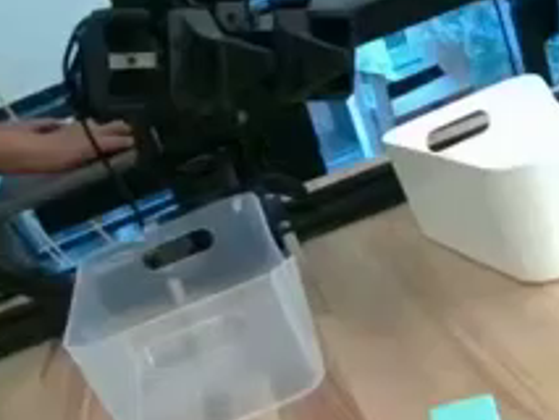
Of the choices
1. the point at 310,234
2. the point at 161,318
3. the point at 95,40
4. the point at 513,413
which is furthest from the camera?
the point at 310,234

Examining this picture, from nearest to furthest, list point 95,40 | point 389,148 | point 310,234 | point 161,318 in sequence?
point 161,318 < point 95,40 < point 389,148 < point 310,234

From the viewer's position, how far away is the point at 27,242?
44.01 inches

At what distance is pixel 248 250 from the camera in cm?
63.5

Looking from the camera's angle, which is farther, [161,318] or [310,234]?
[310,234]

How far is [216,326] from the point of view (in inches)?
18.37

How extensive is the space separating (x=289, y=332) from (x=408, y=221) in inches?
10.28

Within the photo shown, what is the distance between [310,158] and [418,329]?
58.1 cm

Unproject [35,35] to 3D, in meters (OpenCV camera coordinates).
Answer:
(-0.787, -0.555, 2.842)

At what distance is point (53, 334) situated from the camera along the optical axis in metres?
0.749

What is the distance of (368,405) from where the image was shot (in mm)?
460

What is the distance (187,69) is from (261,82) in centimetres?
5.1

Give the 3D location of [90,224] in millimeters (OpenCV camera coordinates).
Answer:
(-252, 21, 1147)

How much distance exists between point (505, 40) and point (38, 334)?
8.171 ft

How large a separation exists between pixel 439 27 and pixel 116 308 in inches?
33.69

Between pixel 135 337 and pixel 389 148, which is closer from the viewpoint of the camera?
pixel 135 337

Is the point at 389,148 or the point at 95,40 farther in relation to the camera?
the point at 389,148

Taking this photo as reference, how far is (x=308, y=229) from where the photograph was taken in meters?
0.770

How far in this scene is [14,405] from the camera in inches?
24.86

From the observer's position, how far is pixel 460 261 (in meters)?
0.599

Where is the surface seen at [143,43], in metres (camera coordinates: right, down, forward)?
(-0.083, -0.100, 0.538)

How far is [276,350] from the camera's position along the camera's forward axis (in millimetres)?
480

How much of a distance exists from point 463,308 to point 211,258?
0.203 m
